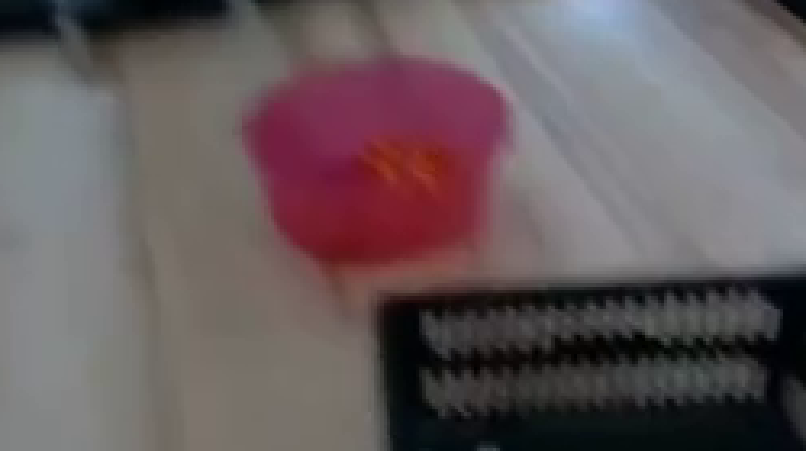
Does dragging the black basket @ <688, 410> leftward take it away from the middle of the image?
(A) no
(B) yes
A
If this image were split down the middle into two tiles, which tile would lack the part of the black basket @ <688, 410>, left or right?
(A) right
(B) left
B
